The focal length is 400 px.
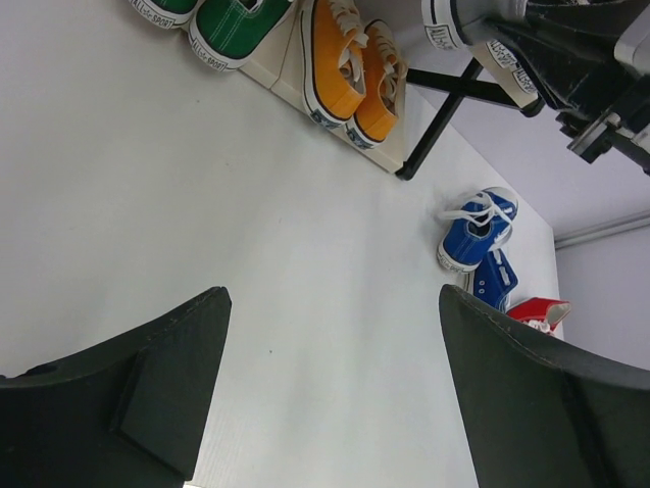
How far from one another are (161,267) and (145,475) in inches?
11.83

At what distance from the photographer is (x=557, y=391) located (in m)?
0.07

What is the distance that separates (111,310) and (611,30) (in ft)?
1.24

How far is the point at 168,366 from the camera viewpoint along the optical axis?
9.7 cm

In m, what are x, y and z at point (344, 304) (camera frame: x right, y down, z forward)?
(0.024, 0.075, 0.492)

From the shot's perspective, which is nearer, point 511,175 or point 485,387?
point 485,387

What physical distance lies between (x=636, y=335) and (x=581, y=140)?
0.86 metres

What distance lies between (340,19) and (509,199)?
1.432 ft

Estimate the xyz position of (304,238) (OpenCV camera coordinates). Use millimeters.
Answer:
(-25, -7, 483)

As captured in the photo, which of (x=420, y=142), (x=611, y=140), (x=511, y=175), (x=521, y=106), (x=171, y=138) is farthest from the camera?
(x=511, y=175)

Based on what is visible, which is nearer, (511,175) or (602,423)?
(602,423)

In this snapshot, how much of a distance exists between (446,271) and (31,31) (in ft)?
1.95

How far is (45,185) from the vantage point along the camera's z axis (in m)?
0.32

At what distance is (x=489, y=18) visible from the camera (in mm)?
258

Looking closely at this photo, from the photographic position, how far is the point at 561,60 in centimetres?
21.1

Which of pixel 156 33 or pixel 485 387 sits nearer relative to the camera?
pixel 485 387

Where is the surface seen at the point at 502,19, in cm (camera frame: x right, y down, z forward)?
(11.4, -14.4, 25.2)

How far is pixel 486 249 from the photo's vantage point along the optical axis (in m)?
0.62

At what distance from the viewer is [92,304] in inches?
12.65

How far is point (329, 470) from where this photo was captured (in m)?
0.41

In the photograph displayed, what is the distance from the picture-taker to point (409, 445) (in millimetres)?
494

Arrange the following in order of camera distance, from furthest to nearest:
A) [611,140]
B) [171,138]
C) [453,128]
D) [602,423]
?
1. [453,128]
2. [171,138]
3. [611,140]
4. [602,423]

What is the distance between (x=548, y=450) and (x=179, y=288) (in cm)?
34.5
